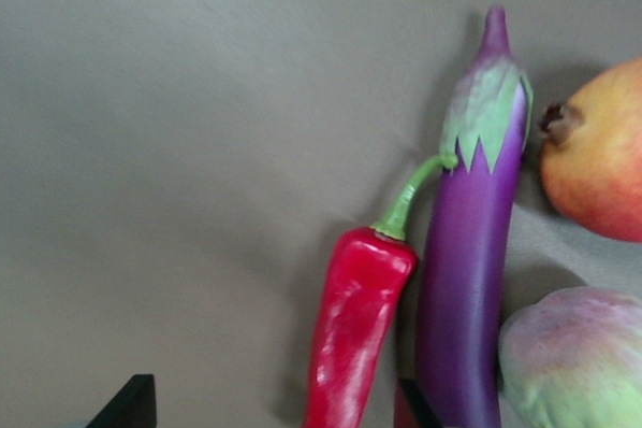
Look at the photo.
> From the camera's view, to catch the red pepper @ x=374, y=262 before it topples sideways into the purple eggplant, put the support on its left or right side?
right
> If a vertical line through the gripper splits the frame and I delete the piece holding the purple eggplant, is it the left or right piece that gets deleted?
right
